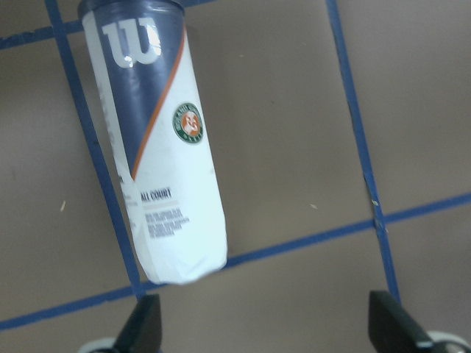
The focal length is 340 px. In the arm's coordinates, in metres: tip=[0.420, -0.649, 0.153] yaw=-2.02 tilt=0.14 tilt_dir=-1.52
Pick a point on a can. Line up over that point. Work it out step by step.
Can: at (158, 162)
Going straight down, the gripper lands at: (231, 233)
Offset right in the picture: about -0.055 m
Offset up in the picture: about 0.068 m
Picture right, in the arm's axes = (cos(yaw), sin(yaw)) = (cos(-2.02), sin(-2.02)) = (-0.434, -0.901)
Picture up, in the arm's axes = (-sin(yaw), cos(yaw)) = (0.901, -0.434)
Move = offset right * picture right + offset up * picture up = -0.055 * (-0.434, -0.901) + 0.068 * (0.901, -0.434) = (0.085, 0.020) m
Target = tip + move = (0.420, -0.649) + (0.085, 0.020) = (0.505, -0.629) m
Distance to move = sqrt(0.085^2 + 0.020^2) = 0.087 m
Lined up before the move (within 0.02 m)? 0.087 >= 0.02, so no
